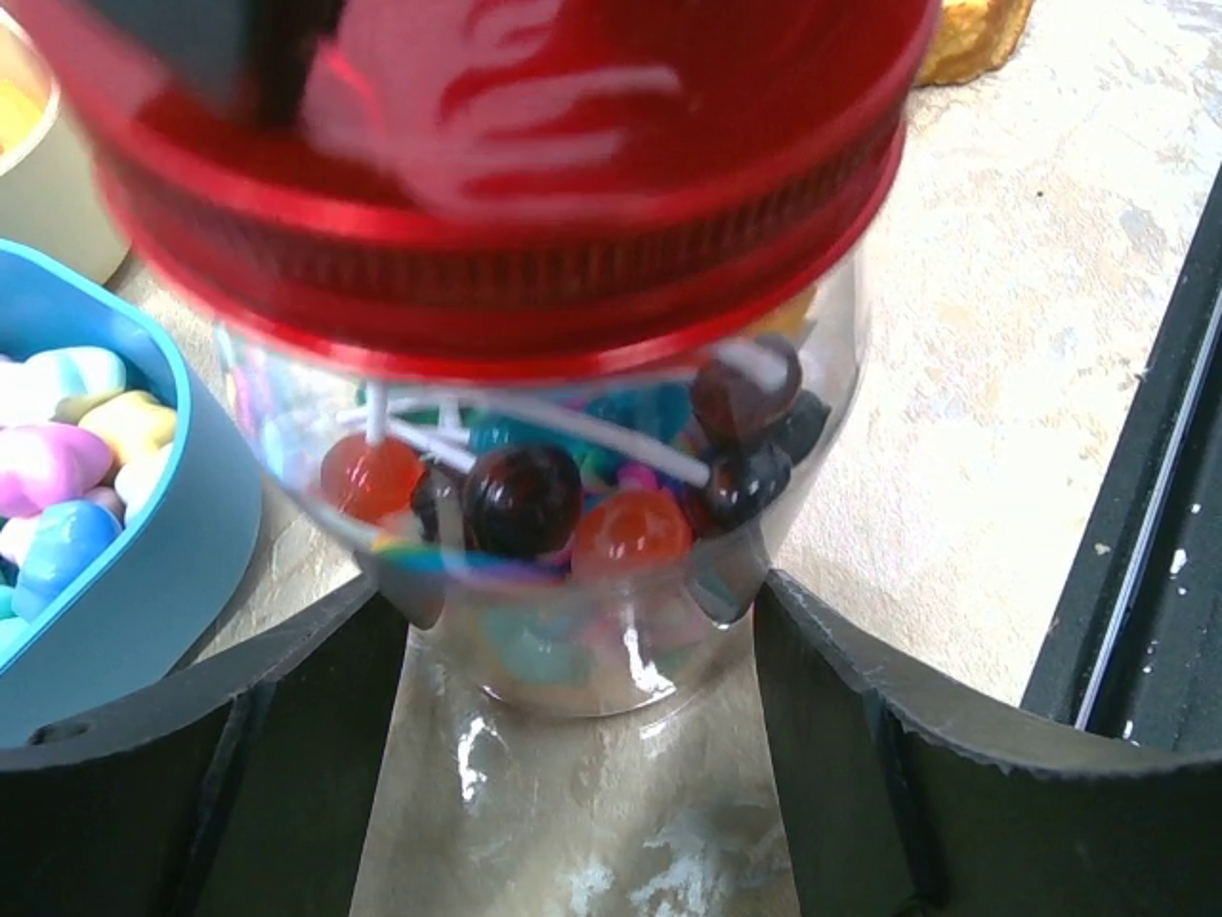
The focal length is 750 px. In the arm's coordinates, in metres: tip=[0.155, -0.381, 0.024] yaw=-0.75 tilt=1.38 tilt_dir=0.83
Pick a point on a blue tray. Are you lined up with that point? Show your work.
Blue tray: at (117, 631)
Going straight down, the gripper lands at: (587, 614)
Offset right in the picture: about -0.078 m
Offset up in the picture: about -0.014 m
Picture right, in the arm's axes = (cos(yaw), sin(yaw)) = (cos(-0.75), sin(-0.75)) = (0.732, -0.682)
Picture up, in the arm's axes = (-sin(yaw), cos(yaw)) = (0.682, 0.732)
Move = offset right * picture right + offset up * picture up = -0.078 * (0.732, -0.682) + (-0.014) * (0.682, 0.732) = (-0.067, 0.043) m
New position = tip + move = (0.155, -0.381) + (-0.067, 0.043) = (0.088, -0.338) m
Distance to move = sqrt((-0.067)^2 + 0.043^2) = 0.080 m
Lined up (within 0.02 m)? 0.080 >= 0.02, so no
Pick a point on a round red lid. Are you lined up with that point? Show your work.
Round red lid: at (503, 190)
Going straight down, the gripper lands at: (587, 614)
Offset right in the picture: about 0.004 m
Offset up in the picture: about -0.019 m, after correcting for the viewing angle (in raw pixels, the point is above the landing spot)
Picture right, in the arm's axes = (cos(yaw), sin(yaw)) = (cos(-0.75), sin(-0.75)) = (0.732, -0.682)
Picture up, in the arm's axes = (-sin(yaw), cos(yaw)) = (0.682, 0.732)
Move = offset right * picture right + offset up * picture up = 0.004 * (0.732, -0.682) + (-0.019) * (0.682, 0.732) = (-0.010, -0.017) m
New position = tip + move = (0.155, -0.381) + (-0.010, -0.017) = (0.145, -0.398) m
Distance to move = sqrt((-0.010)^2 + (-0.017)^2) = 0.01972 m
Lined up (within 0.02 m)? 0.01972 < 0.02, so yes
